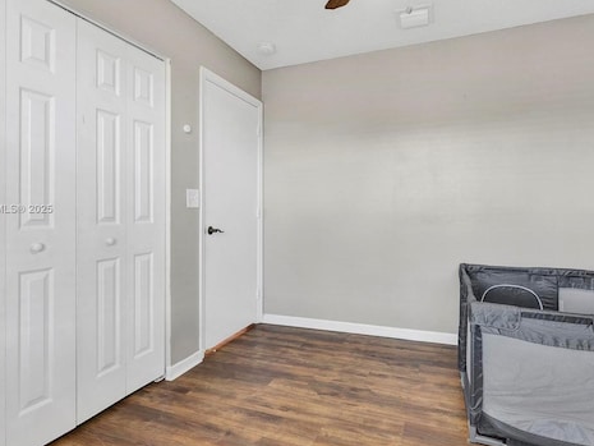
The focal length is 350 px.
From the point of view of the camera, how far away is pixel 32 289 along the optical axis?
1622 mm

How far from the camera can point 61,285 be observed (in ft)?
5.74

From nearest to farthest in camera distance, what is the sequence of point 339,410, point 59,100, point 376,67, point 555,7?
point 59,100 < point 339,410 < point 555,7 < point 376,67

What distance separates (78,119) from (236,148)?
4.99ft

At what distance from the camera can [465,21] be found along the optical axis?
2.63 metres

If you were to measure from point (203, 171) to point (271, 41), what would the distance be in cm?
129

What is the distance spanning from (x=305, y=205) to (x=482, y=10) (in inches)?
82.0

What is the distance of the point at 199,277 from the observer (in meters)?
2.71

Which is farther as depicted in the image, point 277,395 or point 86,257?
point 277,395

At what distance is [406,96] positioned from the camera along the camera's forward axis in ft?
10.1

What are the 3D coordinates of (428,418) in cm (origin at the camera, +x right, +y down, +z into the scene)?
(72, 107, 197)

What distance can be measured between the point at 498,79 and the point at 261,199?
234 centimetres

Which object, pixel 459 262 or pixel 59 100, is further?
pixel 459 262

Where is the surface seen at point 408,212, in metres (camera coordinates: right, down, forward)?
(0.98, -0.10, 3.10)

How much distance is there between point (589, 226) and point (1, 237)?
143 inches

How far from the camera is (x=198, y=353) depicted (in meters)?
2.70

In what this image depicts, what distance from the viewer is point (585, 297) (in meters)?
2.44

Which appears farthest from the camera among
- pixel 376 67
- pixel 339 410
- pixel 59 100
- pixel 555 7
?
pixel 376 67

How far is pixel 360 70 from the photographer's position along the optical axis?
3.21m

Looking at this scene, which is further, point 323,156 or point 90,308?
point 323,156

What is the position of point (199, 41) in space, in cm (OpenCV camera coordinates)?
(-75, -140, 265)

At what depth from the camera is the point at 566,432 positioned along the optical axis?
1596mm

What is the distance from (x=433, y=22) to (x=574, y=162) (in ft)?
4.94
